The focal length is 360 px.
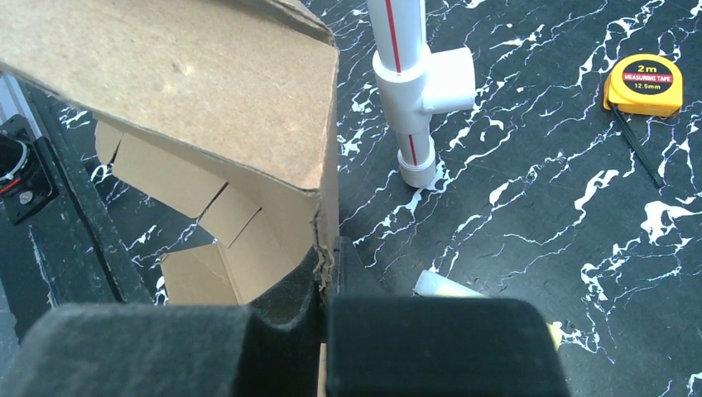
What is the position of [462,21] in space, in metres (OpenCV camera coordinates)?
(0.133, -0.217, 0.429)

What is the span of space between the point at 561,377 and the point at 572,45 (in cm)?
45.4

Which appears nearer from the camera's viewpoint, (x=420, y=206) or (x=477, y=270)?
(x=477, y=270)

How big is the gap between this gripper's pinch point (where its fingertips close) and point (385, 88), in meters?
0.112

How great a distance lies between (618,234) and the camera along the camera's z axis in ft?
1.005

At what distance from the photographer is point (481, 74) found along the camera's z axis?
39.6cm

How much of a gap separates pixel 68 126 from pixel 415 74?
0.569m

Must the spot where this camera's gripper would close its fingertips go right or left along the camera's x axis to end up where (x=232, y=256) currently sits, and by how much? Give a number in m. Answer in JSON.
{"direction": "left", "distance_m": 0.117}

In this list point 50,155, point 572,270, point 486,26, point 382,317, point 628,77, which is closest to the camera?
point 382,317

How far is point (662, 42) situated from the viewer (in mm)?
360

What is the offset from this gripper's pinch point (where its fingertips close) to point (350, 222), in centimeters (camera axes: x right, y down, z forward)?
(0.7, 0.3, 21.9)

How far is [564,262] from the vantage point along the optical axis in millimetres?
308

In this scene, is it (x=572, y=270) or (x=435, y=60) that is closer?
(x=435, y=60)

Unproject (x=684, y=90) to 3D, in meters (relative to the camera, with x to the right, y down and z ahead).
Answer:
(0.316, -0.106, 0.338)

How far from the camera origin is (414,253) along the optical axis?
34.2 centimetres

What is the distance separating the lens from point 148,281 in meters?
0.400

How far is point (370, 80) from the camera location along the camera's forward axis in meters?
0.429

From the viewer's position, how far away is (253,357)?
3.8cm

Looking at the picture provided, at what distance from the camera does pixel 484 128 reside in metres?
0.372

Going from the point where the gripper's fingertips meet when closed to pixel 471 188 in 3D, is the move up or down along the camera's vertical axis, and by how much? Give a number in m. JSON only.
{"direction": "up", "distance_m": 0.031}

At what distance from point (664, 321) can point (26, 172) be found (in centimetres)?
75.5

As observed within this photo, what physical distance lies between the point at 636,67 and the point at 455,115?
0.550ft

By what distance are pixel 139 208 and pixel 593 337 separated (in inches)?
19.42

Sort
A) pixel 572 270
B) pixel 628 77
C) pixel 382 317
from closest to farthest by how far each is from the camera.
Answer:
pixel 382 317 < pixel 572 270 < pixel 628 77

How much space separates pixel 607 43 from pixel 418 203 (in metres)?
0.265

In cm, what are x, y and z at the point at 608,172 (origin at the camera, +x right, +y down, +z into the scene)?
(23.7, -2.7, 32.7)

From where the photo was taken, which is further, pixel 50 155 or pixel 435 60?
pixel 50 155
